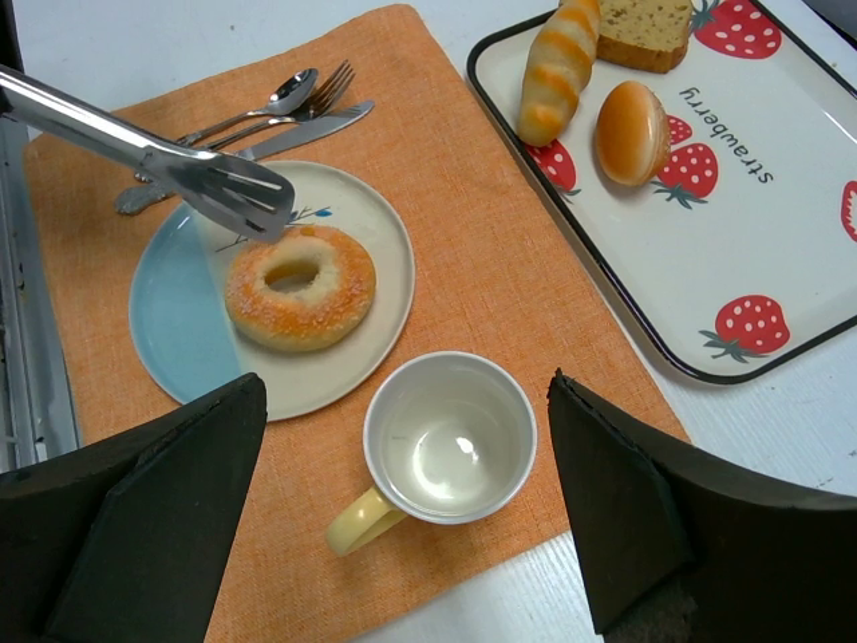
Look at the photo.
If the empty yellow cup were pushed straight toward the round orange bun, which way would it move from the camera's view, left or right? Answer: Right
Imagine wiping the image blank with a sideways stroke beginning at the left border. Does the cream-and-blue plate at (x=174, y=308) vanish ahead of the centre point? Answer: Yes
